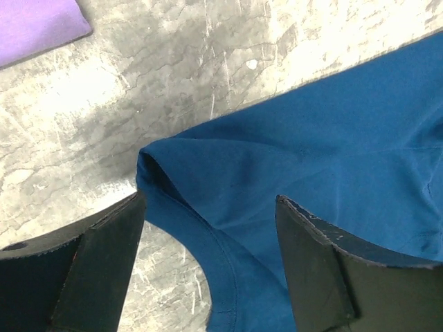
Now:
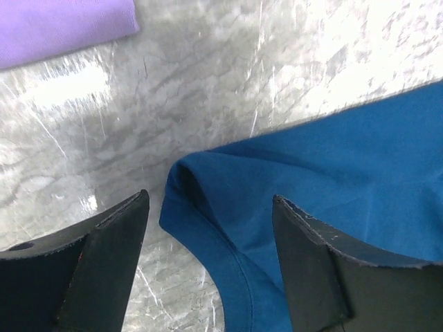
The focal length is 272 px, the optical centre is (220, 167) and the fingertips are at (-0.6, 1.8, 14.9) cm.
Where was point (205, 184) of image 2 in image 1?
[168, 168]
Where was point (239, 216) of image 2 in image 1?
[206, 194]
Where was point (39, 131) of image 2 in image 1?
[14, 129]
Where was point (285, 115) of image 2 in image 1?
[242, 95]
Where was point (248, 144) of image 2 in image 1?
[208, 126]
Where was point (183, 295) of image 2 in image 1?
[167, 271]
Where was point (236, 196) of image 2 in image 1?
[199, 176]
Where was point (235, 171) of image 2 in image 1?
[197, 153]
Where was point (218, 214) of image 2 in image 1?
[185, 194]
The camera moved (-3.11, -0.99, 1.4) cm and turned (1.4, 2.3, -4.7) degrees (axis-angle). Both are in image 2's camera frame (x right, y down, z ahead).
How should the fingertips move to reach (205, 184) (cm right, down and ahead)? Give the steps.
Match in image 1: (168, 168)
Lens distortion: small
Corrected for the turn = (168, 168) rotated by (-1.4, -2.3, 4.7) degrees = (156, 170)
Shift in x = 156 − 205 = -49 px
Pixels from centre = 156 − 220 = -64 px
Depth = (focal length × move right − pixels from centre × move ahead) ÷ shift = (272 × (-3.11) − (-64) × 1.4) ÷ (-49) = (-845.92 − (-89.6)) ÷ (-49) = -756.32 ÷ (-49) = 15.4 cm
Right of the camera = (x − centre x) × depth ÷ focal length = (205 − 220) × 15.4 ÷ 272 = -0.8 cm
Down from the camera = (y − centre y) × depth ÷ focal length = (184 − 167) × 15.4 ÷ 272 = 1.0 cm
Offset = (right, down, depth) − fingertips = (-0.8, 1.0, 15.4) − (-0.6, 1.8, 14.9) = (-0.2, -0.8, 0.5) cm
Would closing now pinch that exact spot? maybe
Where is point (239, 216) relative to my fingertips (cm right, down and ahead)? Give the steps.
Match in image 1: (206, 194)
Lens distortion: small
Corrected for the turn = (206, 194) rotated by (-1.4, -2.3, 4.7) degrees = (193, 199)
Shift in x = 193 − 239 = -46 px
Pixels from centre = 193 − 220 = -27 px
Depth = (focal length × move right − pixels from centre × move ahead) ÷ shift = (272 × (-3.11) − (-27) × 1.4) ÷ (-46) = (-845.92 − (-37.8)) ÷ (-46) = -808.12 ÷ (-46) = 17.6 cm
Right of the camera = (x − centre x) × depth ÷ focal length = (239 − 220) × 17.6 ÷ 272 = 1.2 cm
Down from the camera = (y − centre y) × depth ÷ focal length = (216 − 167) × 17.6 ÷ 272 = 3.2 cm
Offset = (right, down, depth) − fingertips = (1.2, 3.2, 17.6) − (-0.6, 1.8, 14.9) = (1.8, 1.4, 2.7) cm
Would closing now pinch that exact spot? no
